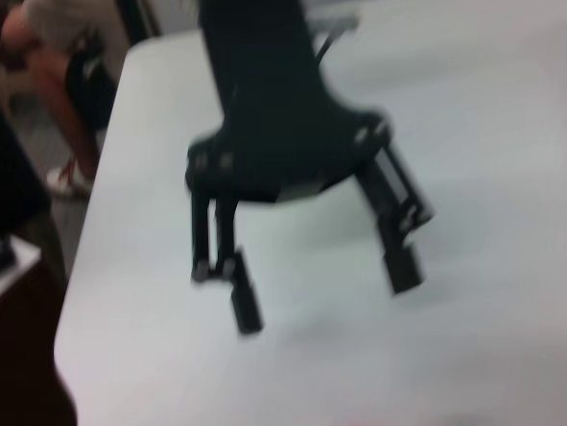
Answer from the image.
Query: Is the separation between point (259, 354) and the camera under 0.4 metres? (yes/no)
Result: Yes.
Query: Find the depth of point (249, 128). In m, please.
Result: 0.239 metres.
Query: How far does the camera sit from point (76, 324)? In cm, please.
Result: 35.6 centimetres.
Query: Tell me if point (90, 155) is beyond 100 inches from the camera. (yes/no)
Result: No.
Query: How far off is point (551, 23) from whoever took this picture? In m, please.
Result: 0.505 metres.
